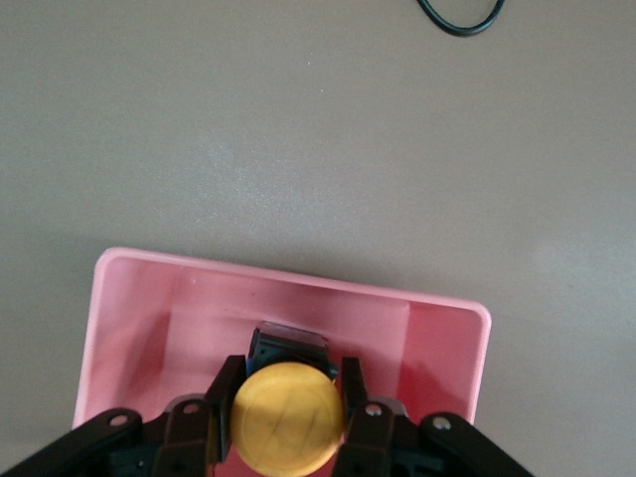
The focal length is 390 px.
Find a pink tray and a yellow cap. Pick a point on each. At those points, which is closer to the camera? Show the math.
Pink tray: at (169, 315), depth ≈ 20.0 cm
Yellow cap: at (285, 424), depth ≈ 12.5 cm
Depths: 12.5 < 20.0
Answer: yellow cap
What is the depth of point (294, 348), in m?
0.16
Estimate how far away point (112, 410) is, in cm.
11.4
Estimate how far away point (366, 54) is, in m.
0.21
